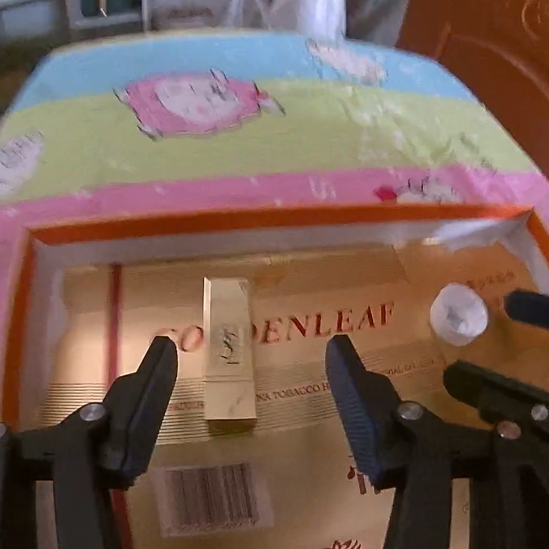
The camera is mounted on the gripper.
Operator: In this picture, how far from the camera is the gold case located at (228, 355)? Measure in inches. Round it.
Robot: 5
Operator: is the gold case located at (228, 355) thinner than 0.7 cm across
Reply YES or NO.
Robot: NO.
